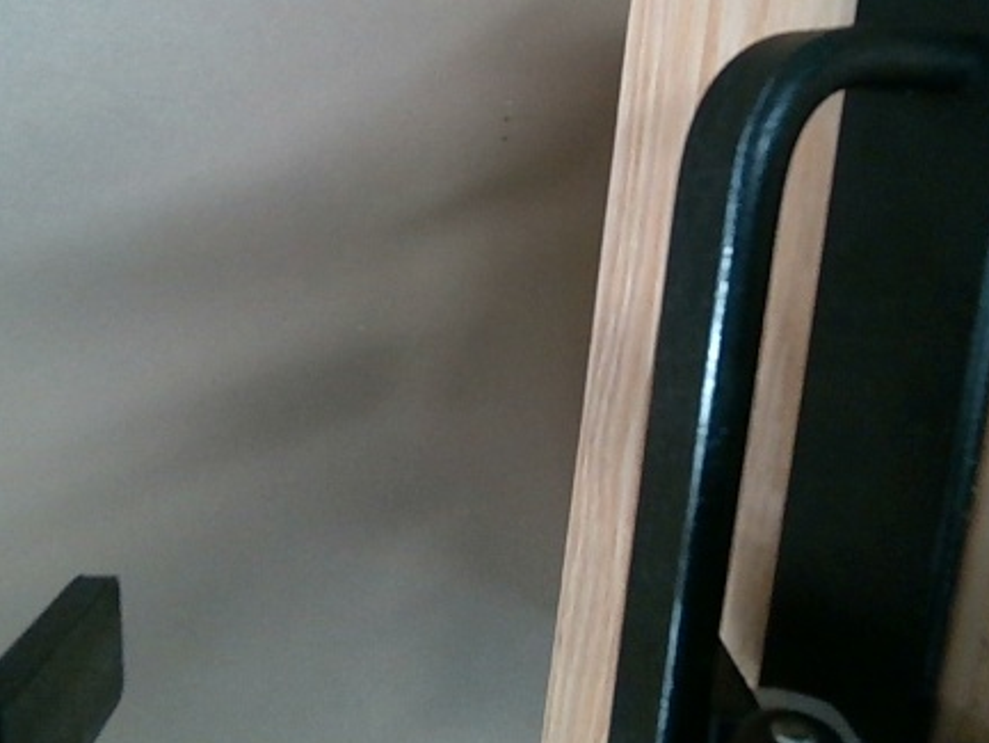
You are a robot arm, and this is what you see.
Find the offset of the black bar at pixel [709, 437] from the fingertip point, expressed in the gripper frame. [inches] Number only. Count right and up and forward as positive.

[1.7, 1.7, -2.3]

